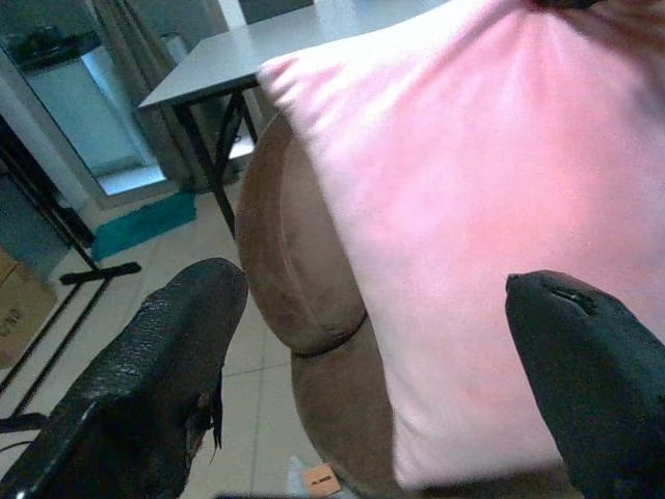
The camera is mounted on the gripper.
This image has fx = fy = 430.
What's the distance to the pillow seen at (x=488, y=208) from the camera position? (in cm) Answer: Approximately 27.4 centimeters.
What's the distance to point (x=253, y=453) from the camera position? (in cm) Answer: Approximately 101.4 centimeters.
What's the distance to point (x=208, y=77) from the camera position? (in cm) Answer: Approximately 90.7 centimeters.
What's the distance to point (x=406, y=208) from the camera position? (in cm) Answer: Approximately 28.9 centimeters.
What's the distance to point (x=595, y=87) from the camera position? (in cm) Answer: Approximately 25.1 centimeters.
What's the distance to point (x=401, y=33) from the camera position? (in cm) Answer: Approximately 27.2 centimeters.
